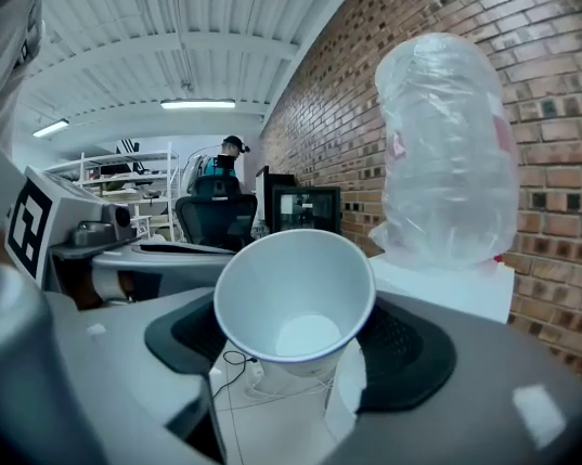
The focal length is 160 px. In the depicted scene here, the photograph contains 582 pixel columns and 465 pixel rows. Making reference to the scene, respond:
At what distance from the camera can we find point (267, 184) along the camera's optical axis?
114.0 cm

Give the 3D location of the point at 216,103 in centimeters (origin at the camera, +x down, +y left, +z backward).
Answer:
(-186.3, 113.0, -185.3)

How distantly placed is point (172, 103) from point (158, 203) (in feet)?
5.32

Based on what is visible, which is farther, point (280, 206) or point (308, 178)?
point (308, 178)

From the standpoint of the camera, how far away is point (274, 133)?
2.12 meters

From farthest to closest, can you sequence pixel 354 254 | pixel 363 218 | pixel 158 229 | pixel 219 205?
pixel 158 229 > pixel 219 205 > pixel 363 218 > pixel 354 254

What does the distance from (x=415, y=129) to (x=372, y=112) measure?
2.039ft

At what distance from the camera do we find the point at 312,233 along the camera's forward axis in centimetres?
9.5

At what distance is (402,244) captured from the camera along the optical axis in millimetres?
279

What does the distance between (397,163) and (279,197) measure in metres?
0.70

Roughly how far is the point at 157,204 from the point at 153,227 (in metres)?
0.39

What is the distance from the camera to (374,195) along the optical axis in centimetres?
71.8

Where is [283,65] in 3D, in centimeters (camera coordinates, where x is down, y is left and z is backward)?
(-220.9, 11.9, -152.9)

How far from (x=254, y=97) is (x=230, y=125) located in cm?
75.5

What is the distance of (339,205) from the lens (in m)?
0.79

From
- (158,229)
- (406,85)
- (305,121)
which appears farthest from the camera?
(158,229)

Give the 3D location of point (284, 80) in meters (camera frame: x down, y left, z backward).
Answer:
(-1.871, 0.094, -1.527)

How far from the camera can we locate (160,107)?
1989mm

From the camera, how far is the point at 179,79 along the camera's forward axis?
151.7cm

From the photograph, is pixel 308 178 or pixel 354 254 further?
pixel 308 178

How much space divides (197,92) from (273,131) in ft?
5.08

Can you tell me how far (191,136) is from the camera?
267.2cm

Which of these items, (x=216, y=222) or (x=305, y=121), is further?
(x=305, y=121)
